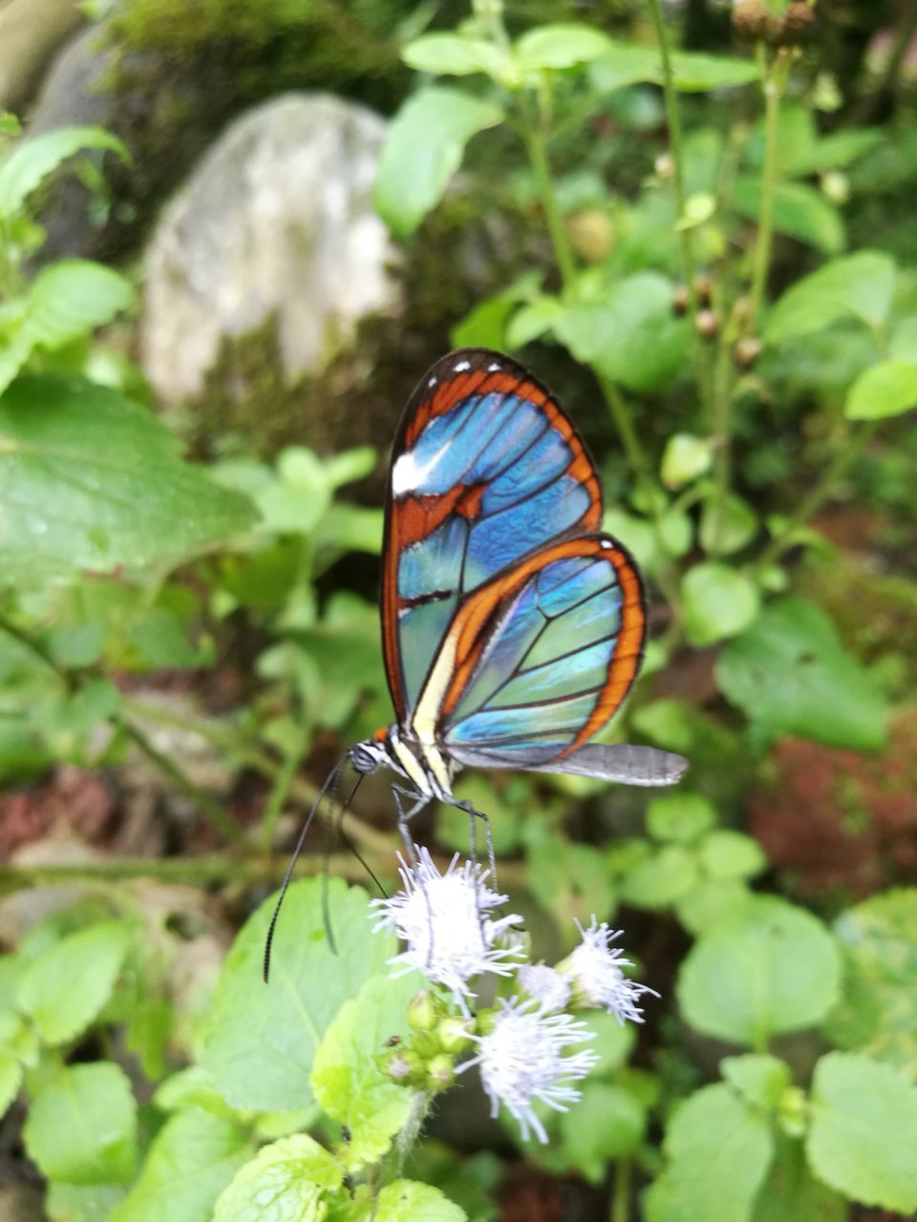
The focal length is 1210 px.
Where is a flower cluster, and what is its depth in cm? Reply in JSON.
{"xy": [515, 1020], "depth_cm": 8.8}
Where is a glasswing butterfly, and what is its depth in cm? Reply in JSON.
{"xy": [501, 593], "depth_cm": 11.6}
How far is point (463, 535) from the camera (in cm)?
11.2
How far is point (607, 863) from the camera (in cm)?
15.5
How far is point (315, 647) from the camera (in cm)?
16.0
